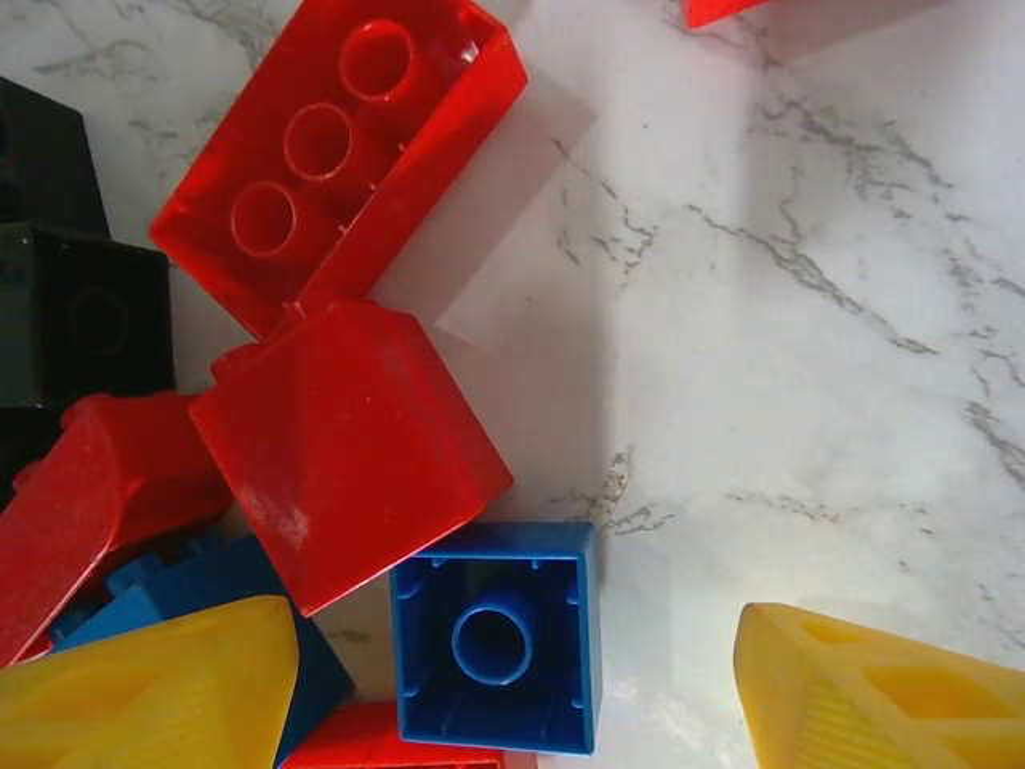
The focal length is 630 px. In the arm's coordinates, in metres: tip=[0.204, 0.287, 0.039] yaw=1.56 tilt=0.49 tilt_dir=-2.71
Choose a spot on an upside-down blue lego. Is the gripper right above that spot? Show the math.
Upside-down blue lego: pixel (498, 632)
Going straight down, the gripper lands at: (526, 615)
Offset right in the picture ≈ -0.006 m
Offset up in the picture ≈ -0.006 m
Picture right, in the arm's axes = (cos(yaw), sin(yaw)) = (cos(1.56), sin(1.56)) = (0.011, 1.000)
Picture up, in the arm's axes = (-sin(yaw), cos(yaw)) = (-1.000, 0.011)
Move = offset right · picture right + offset up · picture up = -0.006 · (0.011, 1.000) + (-0.006) · (-1.000, 0.011) = (0.006, -0.006) m
Target = tip + move = (0.204, 0.287) + (0.006, -0.006) = (0.210, 0.281) m
Length of the move = √(0.006² + (-0.006)²) = 0.008 m
Lined up (within 0.02 m)? 0.008 < 0.02, so yes
